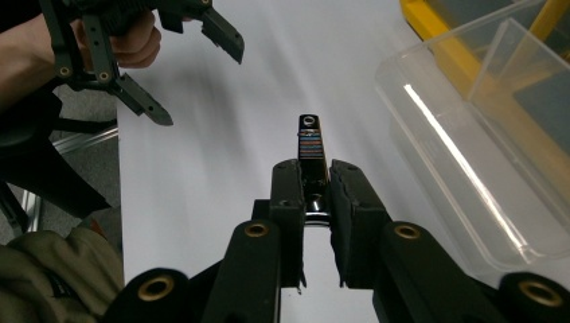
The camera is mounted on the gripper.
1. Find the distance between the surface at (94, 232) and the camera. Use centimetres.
About 36.3 centimetres
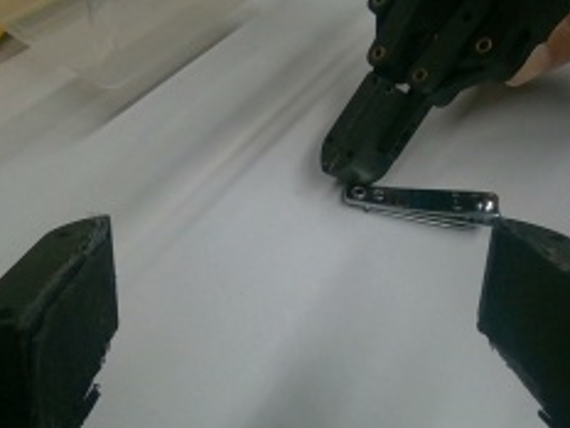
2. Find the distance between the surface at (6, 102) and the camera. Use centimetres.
About 22.8 centimetres
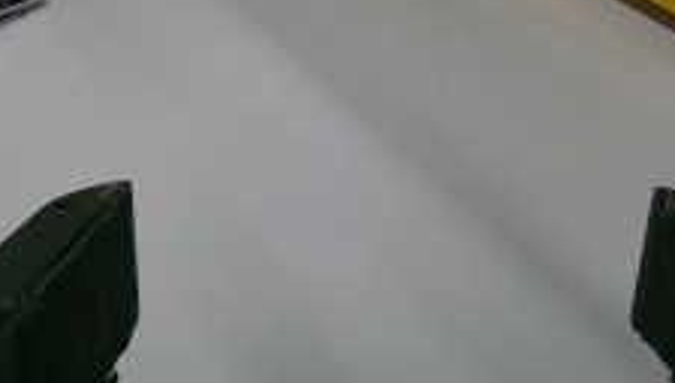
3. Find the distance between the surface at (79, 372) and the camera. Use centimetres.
About 7.6 centimetres
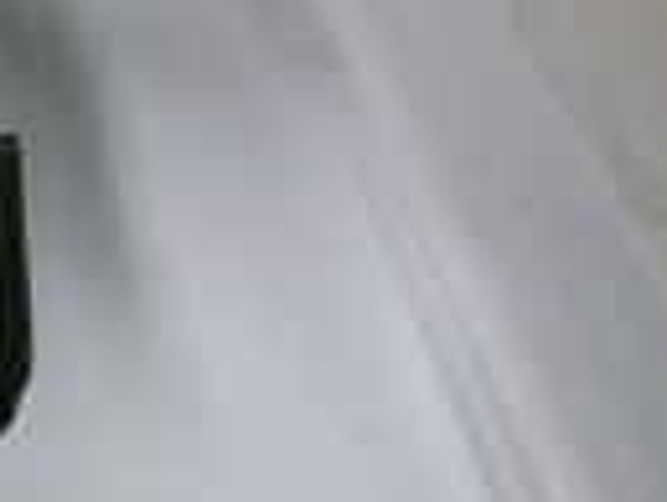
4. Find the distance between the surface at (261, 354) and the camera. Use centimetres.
About 28.7 centimetres
